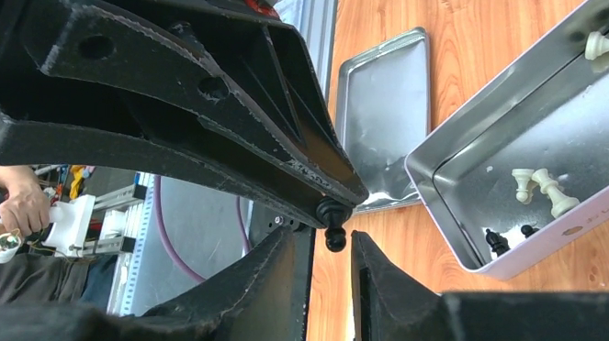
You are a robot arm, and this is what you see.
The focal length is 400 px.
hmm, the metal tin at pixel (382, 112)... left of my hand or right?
right

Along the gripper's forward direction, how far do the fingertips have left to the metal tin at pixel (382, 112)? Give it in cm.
25.5 cm

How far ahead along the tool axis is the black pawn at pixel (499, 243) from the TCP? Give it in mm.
77 mm

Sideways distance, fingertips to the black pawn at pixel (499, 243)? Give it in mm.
right: 128 mm

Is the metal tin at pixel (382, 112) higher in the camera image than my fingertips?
yes

